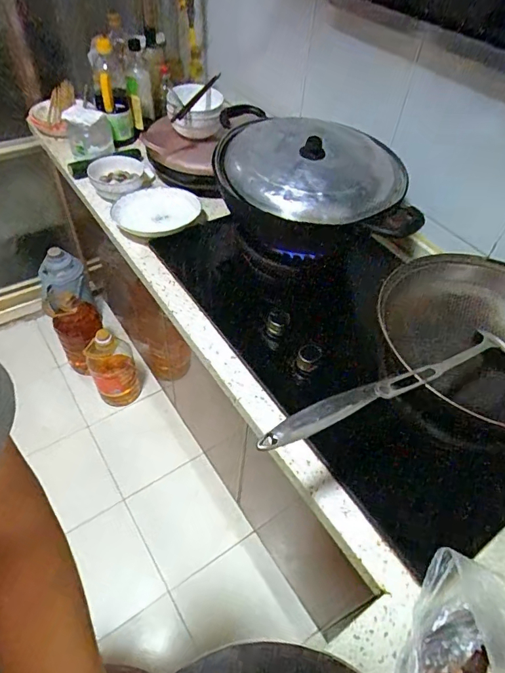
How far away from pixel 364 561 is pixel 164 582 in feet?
2.849

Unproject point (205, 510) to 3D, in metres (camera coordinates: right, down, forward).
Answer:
(-0.144, 0.536, 1.323)

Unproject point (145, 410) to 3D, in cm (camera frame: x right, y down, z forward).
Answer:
(-38.4, 26.4, 153.8)

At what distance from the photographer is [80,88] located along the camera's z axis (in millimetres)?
1282

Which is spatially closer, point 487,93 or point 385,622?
point 385,622

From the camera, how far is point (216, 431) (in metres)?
1.427

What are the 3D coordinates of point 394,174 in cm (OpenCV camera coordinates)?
(23.1, -26.5, 70.1)

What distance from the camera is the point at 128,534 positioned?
131.5cm

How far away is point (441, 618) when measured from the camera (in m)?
0.464

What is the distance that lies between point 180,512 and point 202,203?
92.7cm

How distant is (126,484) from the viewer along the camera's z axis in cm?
141.2

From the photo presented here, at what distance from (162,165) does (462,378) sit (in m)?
0.807

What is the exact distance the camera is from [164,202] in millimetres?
1002

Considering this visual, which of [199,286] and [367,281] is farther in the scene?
[199,286]

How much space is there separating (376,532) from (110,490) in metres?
1.062

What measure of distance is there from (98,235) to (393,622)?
5.131 ft

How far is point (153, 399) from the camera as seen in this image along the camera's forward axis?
5.089 feet

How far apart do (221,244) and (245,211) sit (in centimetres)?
25.1

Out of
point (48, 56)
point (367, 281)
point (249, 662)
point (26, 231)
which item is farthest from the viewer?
point (26, 231)

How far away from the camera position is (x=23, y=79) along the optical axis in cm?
134.7

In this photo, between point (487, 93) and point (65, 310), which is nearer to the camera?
point (487, 93)

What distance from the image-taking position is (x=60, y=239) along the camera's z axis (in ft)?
6.036

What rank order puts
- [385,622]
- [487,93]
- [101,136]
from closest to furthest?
[385,622], [487,93], [101,136]
